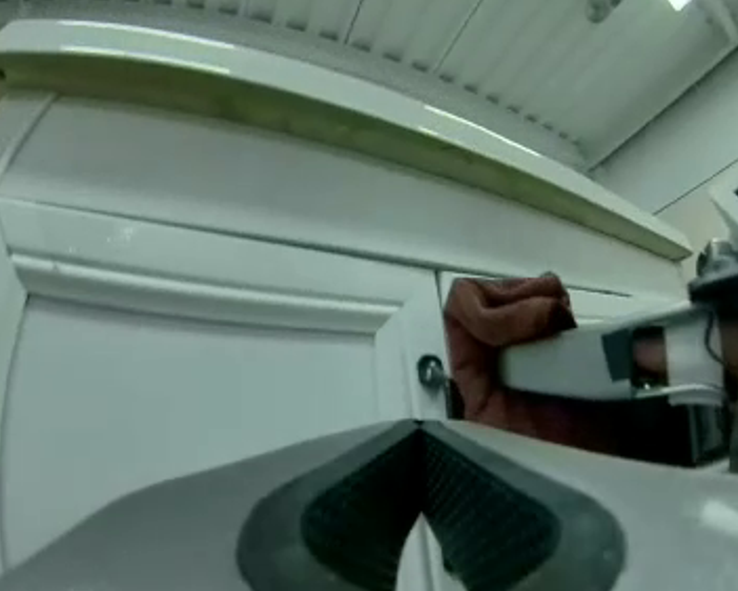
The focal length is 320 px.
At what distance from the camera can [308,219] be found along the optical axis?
0.653 feet

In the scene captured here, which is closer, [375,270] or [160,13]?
[375,270]

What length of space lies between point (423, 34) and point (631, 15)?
5.293ft

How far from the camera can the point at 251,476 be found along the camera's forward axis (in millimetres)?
75

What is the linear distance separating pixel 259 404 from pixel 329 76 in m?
0.233

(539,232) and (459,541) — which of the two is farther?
(539,232)

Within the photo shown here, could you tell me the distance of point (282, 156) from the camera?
8.24 inches

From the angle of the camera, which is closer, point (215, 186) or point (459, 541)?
point (459, 541)

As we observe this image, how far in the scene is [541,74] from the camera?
76.47 inches

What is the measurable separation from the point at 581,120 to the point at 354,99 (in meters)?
3.249

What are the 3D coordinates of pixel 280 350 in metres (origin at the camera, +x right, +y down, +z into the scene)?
(-0.048, 0.030, 0.171)

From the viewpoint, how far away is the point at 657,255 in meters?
0.426

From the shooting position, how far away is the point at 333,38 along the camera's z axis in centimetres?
181.7

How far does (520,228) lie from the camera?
0.283m

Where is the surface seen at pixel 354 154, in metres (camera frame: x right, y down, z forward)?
(-0.013, -0.111, 0.236)

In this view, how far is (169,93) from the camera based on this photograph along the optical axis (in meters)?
0.178

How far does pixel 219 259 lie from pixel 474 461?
0.156 m

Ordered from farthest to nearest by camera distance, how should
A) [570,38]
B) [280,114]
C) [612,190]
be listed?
[612,190] → [570,38] → [280,114]

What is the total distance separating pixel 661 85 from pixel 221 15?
364.7 cm

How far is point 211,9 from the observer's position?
5.112 feet

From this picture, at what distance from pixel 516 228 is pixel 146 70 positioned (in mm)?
328

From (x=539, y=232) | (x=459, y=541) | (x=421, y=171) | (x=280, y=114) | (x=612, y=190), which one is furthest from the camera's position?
(x=612, y=190)

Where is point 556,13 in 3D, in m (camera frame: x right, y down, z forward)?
(1.253, -1.954, 1.462)
